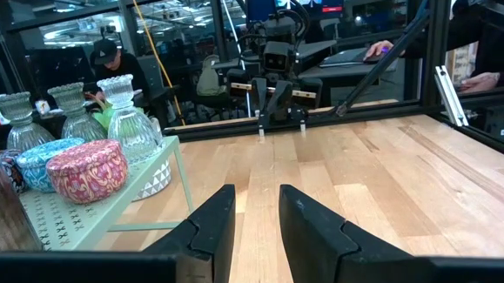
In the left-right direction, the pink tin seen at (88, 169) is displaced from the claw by 4.9 in left.
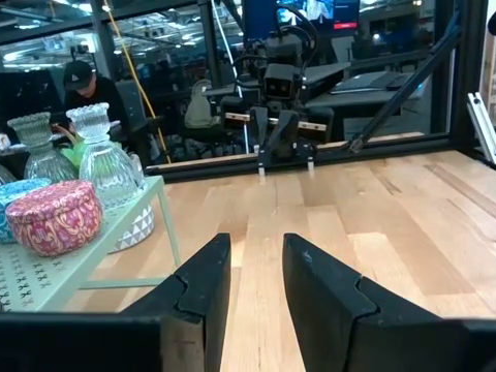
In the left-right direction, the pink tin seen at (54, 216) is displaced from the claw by 5.0 in left.
